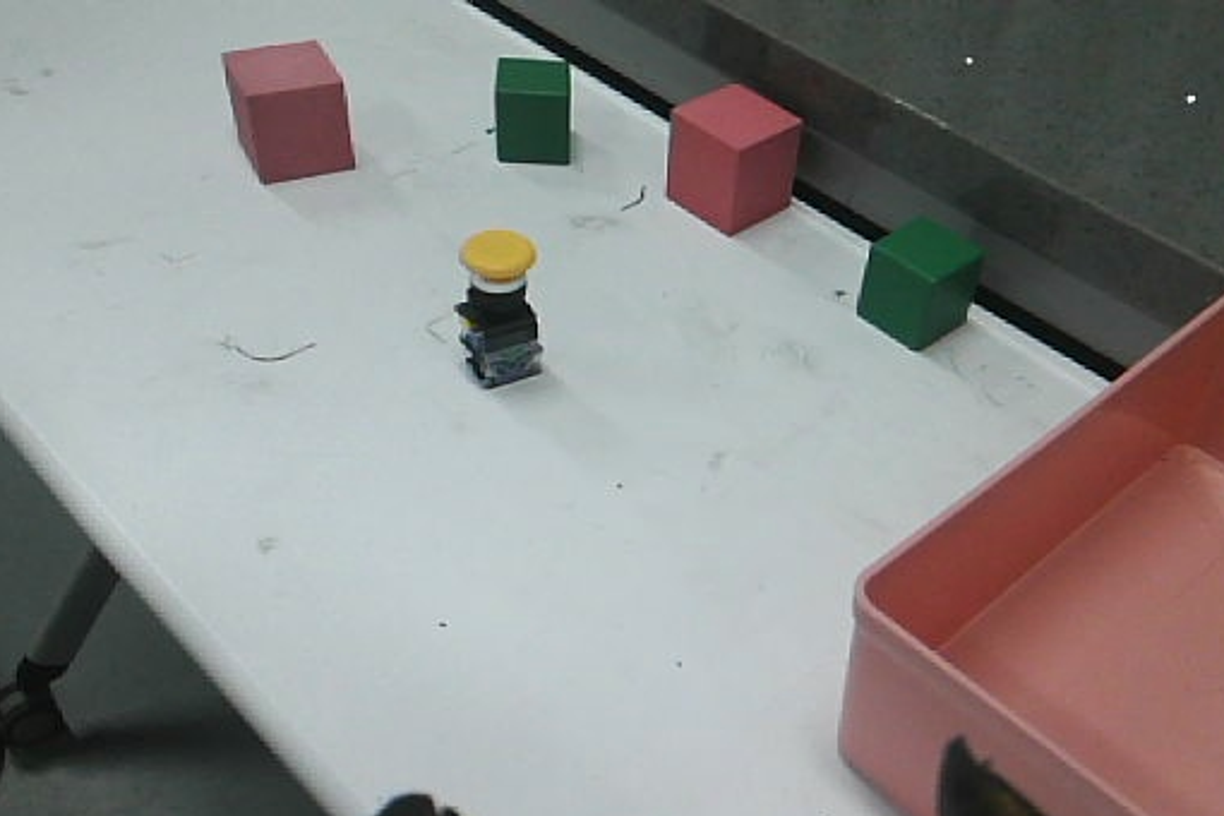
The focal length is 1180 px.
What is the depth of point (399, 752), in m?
0.48
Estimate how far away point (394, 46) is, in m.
0.88
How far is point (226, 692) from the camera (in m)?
0.51
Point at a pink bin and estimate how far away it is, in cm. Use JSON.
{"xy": [1179, 622], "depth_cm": 55.8}
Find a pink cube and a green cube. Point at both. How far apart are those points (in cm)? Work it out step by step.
Pink cube: pixel (733, 162), depth ≈ 71.4 cm
Green cube: pixel (925, 265), depth ≈ 66.1 cm
Difference in the image plane ≈ 12.8 cm
Depth difference = 71.4 − 66.1 = 5.3 cm
Total distance = √(difference in the image plane² + depth difference²) = √(12.8² + 5.3²) = 13.9 cm
